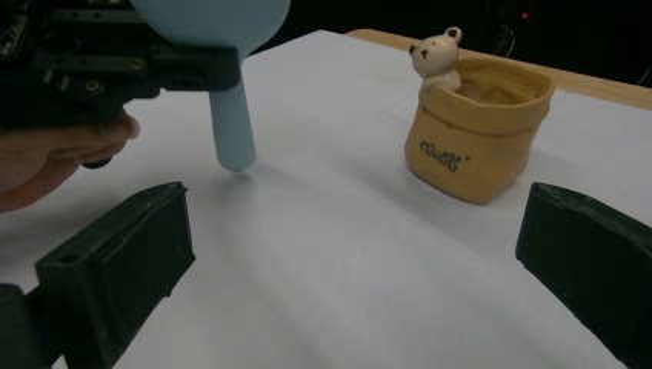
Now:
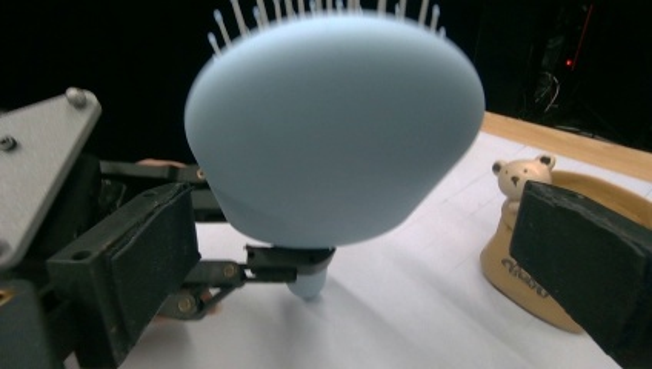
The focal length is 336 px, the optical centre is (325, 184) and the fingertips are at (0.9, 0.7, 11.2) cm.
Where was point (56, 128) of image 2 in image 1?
out of view
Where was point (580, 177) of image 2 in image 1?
[491, 62]
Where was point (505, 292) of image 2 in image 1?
[424, 178]
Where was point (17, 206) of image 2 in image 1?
out of view
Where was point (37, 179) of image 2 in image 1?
out of view
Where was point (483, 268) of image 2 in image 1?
[407, 160]
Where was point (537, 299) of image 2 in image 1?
[447, 174]
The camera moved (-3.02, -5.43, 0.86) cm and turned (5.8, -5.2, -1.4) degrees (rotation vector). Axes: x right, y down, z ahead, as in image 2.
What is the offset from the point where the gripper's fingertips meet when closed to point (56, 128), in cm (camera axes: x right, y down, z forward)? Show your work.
In image 1: out of view, so can't triangulate
Estimated depth ≈ 11.0 cm
Right of the camera = (x − centre x) × depth ÷ focal length = (56 − 325) × 11.0 ÷ 336 = -8.8 cm
Down from the camera = (y − centre y) × depth ÷ focal length = (128 − 184) × 11.0 ÷ 336 = -1.8 cm
From the fingertips = (right, down, depth) − fingertips = (-8.8, -1.8, 11.0) − (0.9, 0.7, 11.2) = (-9.7, -2.5, -0.2) cm
Between the fingers? no
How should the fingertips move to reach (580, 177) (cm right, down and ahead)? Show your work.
In image 1: (491, 62)
Lens distortion: small
Corrected for the turn = (491, 62) rotated by (-5.8, 5.2, 1.4) degrees = (527, 99)
Disparity in y = 99 − 177 = -78 px
Pixels from centre = 99 − 184 = -85 px
Depth = (focal length × move down − pixels from centre × move ahead) ÷ disparity = (336 × (-5.43) − (-85) × 0.86) ÷ (-78) = (-1824.48 − (-73.1)) ÷ (-78) = -1751.38 ÷ (-78) = 22.5 cm
Right of the camera ≈ 17.3 cm
Down from the camera ≈ -0.5 cm
From the fingertips = (right, down, depth) − fingertips = (17.3, -0.5, 22.5) − (0.9, 0.7, 11.2) = (16.4, -1.2, 11.3) cm
Between the fingers? no
